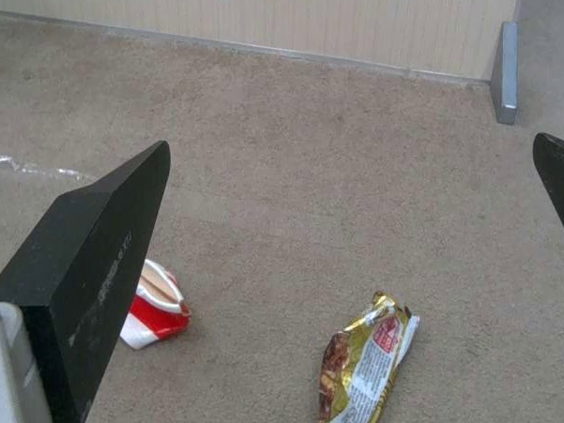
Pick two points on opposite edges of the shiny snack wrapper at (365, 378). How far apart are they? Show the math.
Actual size ≈ 7.6 cm
Opposite edges: (321, 359), (391, 390)
Apparent size = √((391 − 321)² + (390 − 359)²) = 77 px
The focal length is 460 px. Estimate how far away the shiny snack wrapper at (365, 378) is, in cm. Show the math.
Distance from the camera = focal length × actual size ÷ apparent size = 460 × 7.6 ÷ 77 = 45.4 cm
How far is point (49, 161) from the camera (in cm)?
70.8
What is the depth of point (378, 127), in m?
0.85
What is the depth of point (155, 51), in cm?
99.6
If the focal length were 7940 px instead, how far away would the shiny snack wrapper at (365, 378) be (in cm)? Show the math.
Distance from the camera = focal length × actual size ÷ apparent size = 7940 × 7.6 ÷ 77 = 783.7 cm
